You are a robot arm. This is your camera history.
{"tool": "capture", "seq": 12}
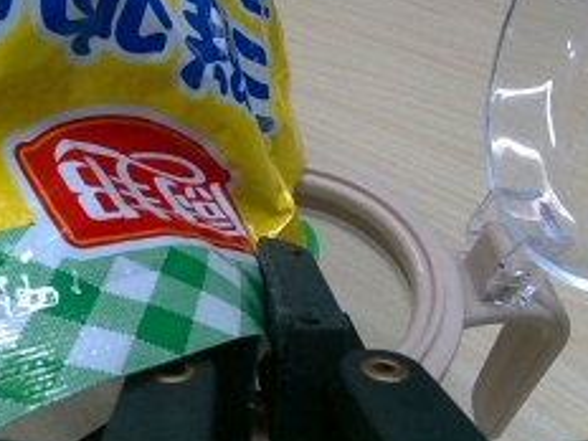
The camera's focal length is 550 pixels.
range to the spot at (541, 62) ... 12.4 centimeters
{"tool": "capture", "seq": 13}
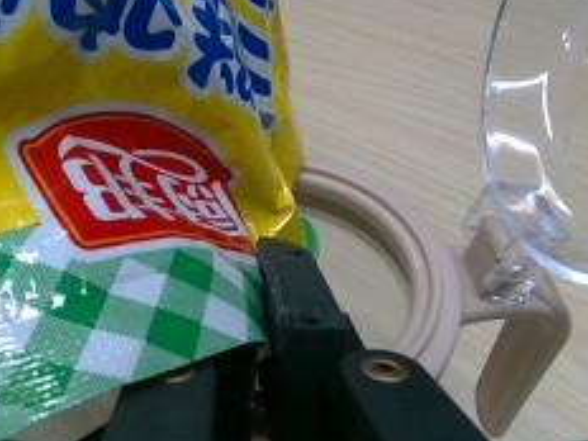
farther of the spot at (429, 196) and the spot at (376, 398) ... The spot at (429, 196)
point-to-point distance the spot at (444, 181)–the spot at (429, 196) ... 1.6 centimeters
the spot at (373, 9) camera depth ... 44.2 centimeters
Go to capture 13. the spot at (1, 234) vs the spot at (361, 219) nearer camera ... The spot at (1, 234)
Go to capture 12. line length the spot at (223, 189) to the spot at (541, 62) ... 7.4 centimeters
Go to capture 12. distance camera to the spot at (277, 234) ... 10.8 centimeters
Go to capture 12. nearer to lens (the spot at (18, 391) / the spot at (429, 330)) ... The spot at (18, 391)
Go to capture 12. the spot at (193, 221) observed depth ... 8.3 centimeters
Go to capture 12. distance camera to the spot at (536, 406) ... 20.8 centimeters
